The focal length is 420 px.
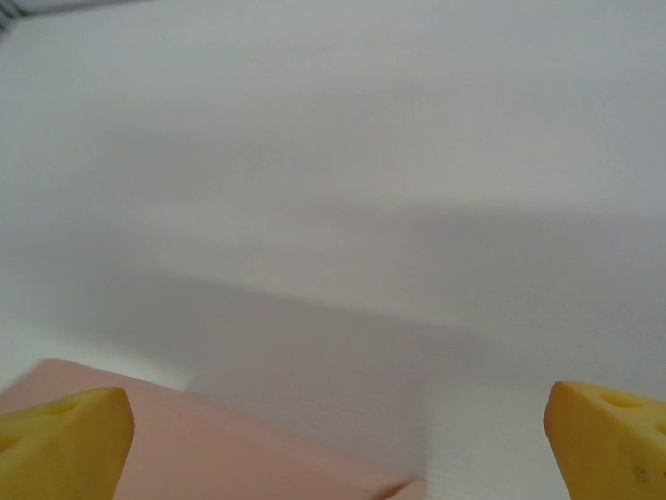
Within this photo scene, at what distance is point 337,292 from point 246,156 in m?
0.145

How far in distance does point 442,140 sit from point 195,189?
0.630 feet

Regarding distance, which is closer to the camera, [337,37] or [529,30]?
[529,30]

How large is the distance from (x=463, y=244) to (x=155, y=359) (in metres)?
0.210

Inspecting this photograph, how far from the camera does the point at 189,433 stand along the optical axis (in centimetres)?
24.3

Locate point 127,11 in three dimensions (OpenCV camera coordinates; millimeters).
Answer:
(-248, -288, 497)

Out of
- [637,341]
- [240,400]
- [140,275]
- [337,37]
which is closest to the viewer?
[637,341]

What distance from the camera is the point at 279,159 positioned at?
32.1 centimetres

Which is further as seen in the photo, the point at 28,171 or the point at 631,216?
the point at 28,171

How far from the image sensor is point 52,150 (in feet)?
1.342

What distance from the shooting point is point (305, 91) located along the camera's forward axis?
0.348 m

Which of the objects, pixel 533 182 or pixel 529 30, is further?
pixel 529 30

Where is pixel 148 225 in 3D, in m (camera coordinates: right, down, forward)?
(-0.145, -0.019, 0.328)

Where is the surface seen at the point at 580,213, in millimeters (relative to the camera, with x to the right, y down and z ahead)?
(143, -21, 240)

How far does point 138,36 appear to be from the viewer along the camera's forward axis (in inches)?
18.22

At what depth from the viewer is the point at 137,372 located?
272mm

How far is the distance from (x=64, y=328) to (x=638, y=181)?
1.288 feet

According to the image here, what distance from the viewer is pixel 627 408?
7.7 cm

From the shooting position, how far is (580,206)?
24.1cm

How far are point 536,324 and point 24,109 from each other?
21.58 inches

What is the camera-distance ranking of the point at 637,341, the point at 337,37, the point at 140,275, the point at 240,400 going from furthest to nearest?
1. the point at 337,37
2. the point at 140,275
3. the point at 240,400
4. the point at 637,341

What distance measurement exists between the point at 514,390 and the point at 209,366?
17.6 cm

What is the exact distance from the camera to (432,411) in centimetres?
21.5
